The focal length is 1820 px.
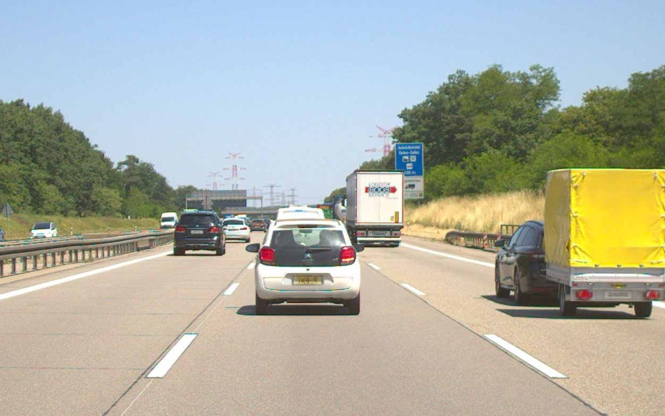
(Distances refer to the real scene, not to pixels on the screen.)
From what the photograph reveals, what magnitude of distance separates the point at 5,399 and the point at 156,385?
194 cm

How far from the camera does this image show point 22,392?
15702 millimetres

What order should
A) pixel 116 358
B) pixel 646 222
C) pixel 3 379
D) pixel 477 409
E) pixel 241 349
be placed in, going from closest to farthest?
pixel 477 409, pixel 3 379, pixel 116 358, pixel 241 349, pixel 646 222

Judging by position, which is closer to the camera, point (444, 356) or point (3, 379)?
point (3, 379)

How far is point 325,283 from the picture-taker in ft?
85.2

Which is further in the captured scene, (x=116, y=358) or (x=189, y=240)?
(x=189, y=240)

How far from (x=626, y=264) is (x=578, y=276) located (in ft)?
4.81

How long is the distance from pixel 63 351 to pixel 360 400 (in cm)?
588

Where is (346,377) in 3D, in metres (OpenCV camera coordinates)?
(0.13, 1.61, 17.48)

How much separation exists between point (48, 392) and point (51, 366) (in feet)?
8.54

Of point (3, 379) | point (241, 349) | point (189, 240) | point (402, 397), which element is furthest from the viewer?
point (189, 240)

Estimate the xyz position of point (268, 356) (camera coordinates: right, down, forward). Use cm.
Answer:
(-70, 160, 1971)

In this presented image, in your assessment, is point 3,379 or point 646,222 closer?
point 3,379

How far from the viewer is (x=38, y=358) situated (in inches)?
758

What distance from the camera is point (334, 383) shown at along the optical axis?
54.8ft

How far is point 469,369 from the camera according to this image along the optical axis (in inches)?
726

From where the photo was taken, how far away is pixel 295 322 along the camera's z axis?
2616cm

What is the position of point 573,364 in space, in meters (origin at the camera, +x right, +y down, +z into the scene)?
(2.53, 1.63, 19.04)

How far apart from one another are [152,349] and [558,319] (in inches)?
341

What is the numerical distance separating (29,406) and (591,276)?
13126 mm

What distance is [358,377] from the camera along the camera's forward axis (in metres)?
17.5

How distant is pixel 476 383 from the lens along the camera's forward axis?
16750mm

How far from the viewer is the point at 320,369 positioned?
1808cm
